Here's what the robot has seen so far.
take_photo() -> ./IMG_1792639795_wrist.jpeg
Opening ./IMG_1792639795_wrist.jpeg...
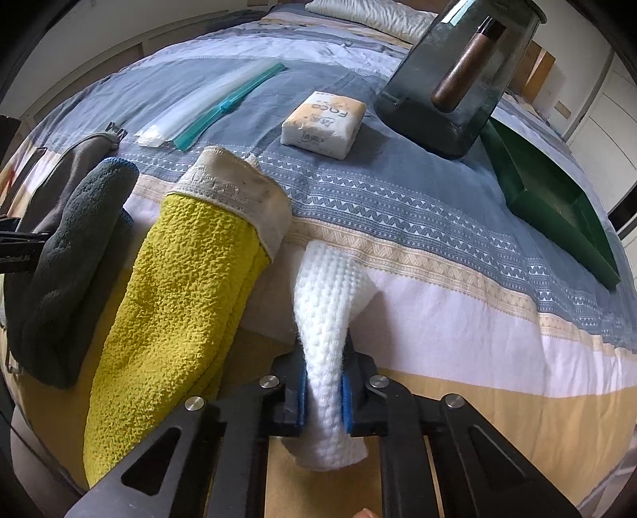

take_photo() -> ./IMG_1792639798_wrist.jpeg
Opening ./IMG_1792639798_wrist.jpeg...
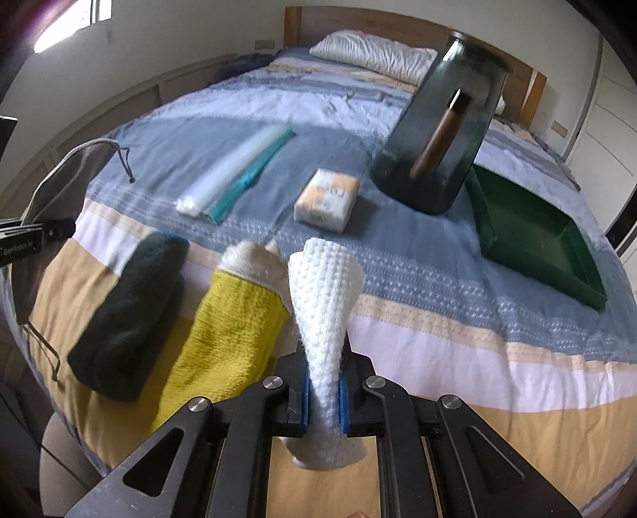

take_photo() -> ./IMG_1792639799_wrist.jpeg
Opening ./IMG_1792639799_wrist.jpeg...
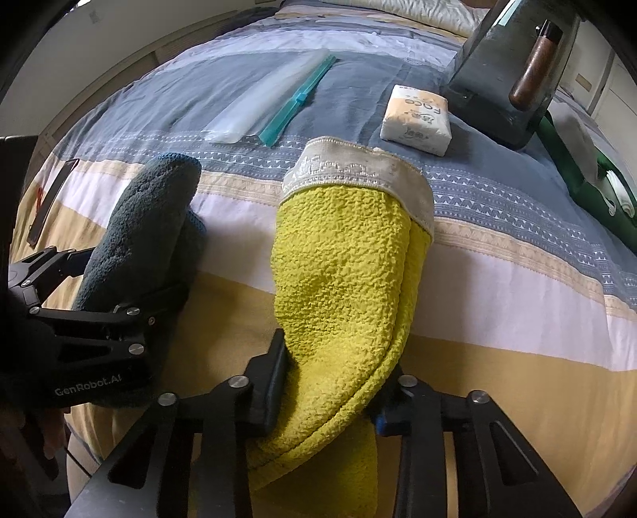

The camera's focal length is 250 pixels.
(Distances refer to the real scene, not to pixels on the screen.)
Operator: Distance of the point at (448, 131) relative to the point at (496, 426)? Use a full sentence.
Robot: From the point at (496, 426) to the point at (448, 131) it is 0.164 m.
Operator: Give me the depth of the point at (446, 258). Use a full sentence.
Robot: Along the camera's viewing axis, the point at (446, 258) is 0.115 m out.
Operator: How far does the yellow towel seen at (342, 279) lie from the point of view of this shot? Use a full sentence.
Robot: The yellow towel seen at (342, 279) appears at a camera distance of 0.082 m.
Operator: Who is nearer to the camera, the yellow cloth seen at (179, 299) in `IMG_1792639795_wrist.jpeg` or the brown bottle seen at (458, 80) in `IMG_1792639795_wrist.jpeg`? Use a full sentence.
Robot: The nearer to the camera, of the yellow cloth seen at (179, 299) in `IMG_1792639795_wrist.jpeg` and the brown bottle seen at (458, 80) in `IMG_1792639795_wrist.jpeg`, is the yellow cloth.
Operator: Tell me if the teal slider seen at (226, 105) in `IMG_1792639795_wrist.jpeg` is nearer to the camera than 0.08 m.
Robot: nope
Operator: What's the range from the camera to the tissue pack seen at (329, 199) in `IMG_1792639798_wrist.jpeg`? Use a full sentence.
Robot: Relative to the camera, the tissue pack seen at (329, 199) in `IMG_1792639798_wrist.jpeg` sits at a depth of 0.246 m.
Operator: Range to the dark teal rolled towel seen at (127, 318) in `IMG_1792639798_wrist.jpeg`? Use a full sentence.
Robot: The camera sees the dark teal rolled towel seen at (127, 318) in `IMG_1792639798_wrist.jpeg` at a depth of 0.145 m.
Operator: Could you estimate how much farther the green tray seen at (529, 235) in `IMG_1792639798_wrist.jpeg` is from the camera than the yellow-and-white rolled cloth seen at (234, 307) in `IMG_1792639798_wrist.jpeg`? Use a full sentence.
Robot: The green tray seen at (529, 235) in `IMG_1792639798_wrist.jpeg` is farther from the camera than the yellow-and-white rolled cloth seen at (234, 307) in `IMG_1792639798_wrist.jpeg` by 0.145 m.
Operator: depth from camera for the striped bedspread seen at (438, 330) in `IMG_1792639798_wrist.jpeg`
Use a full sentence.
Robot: The z-distance from the camera to the striped bedspread seen at (438, 330) in `IMG_1792639798_wrist.jpeg` is 0.194 m.
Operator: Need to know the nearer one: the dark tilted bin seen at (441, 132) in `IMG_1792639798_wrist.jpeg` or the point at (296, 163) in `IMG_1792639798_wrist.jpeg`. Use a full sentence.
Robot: Comparing the dark tilted bin seen at (441, 132) in `IMG_1792639798_wrist.jpeg` with the point at (296, 163) in `IMG_1792639798_wrist.jpeg`, the nearer to the camera is the dark tilted bin seen at (441, 132) in `IMG_1792639798_wrist.jpeg`.
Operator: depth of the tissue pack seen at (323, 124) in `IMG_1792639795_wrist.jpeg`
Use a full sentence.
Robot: Seen from the camera, the tissue pack seen at (323, 124) in `IMG_1792639795_wrist.jpeg` lies at a depth of 0.157 m.
